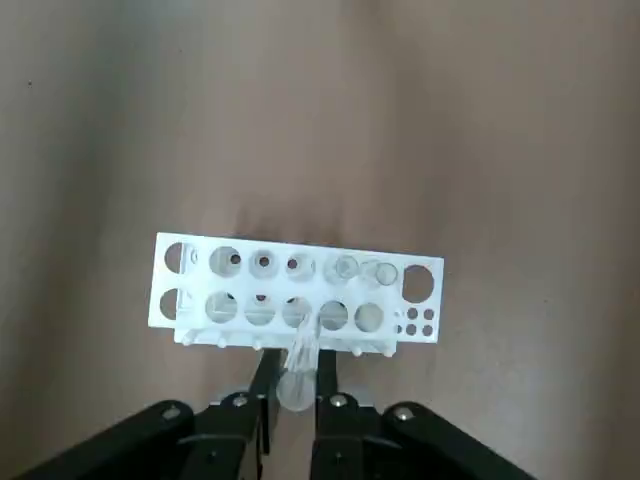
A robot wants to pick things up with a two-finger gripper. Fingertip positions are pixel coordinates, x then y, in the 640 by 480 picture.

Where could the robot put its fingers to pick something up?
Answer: [[297, 342], [305, 234]]

